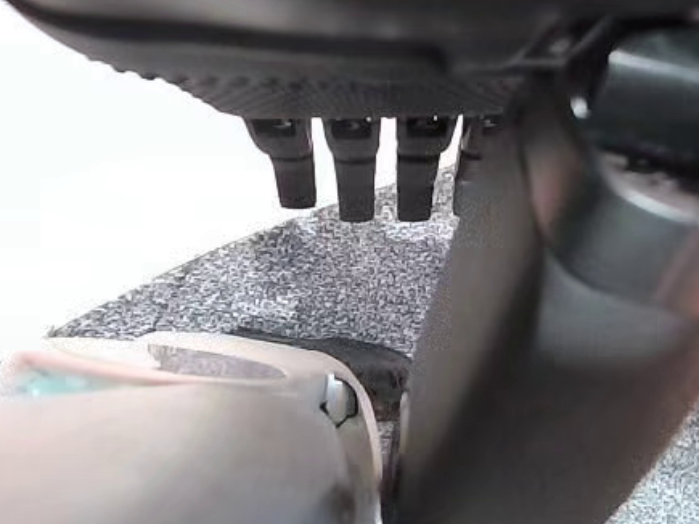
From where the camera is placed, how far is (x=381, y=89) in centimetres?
7.0

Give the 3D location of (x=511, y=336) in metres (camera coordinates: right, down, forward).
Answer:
(0.022, 0.010, 0.064)

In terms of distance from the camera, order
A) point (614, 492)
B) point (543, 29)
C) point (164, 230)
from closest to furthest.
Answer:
point (543, 29), point (614, 492), point (164, 230)

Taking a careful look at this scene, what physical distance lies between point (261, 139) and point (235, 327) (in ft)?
1.279

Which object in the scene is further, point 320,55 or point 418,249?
point 418,249

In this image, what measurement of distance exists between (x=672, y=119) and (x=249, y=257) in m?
0.468

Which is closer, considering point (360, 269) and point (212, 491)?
point (212, 491)

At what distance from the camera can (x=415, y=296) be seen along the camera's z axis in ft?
1.680

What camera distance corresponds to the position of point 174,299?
1.616 feet

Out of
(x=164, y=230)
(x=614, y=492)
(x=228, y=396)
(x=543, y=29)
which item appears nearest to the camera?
(x=543, y=29)

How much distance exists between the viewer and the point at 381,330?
0.515 meters

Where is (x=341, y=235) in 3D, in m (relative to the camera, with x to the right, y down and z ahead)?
(-0.006, -0.026, 0.503)

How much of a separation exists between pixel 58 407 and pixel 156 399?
1.8 centimetres

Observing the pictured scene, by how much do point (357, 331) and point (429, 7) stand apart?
475mm

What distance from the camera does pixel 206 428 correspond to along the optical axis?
0.104m

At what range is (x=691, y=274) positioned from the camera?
4.8cm

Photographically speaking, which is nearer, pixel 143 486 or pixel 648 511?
pixel 143 486

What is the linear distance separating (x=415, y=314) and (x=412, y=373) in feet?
1.364

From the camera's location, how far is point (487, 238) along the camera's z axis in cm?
6.7

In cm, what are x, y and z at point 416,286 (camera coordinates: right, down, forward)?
(7.3, 2.7, 51.1)

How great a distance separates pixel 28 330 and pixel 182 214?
0.577ft

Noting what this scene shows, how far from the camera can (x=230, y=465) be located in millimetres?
100

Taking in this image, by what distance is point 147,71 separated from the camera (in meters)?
0.067
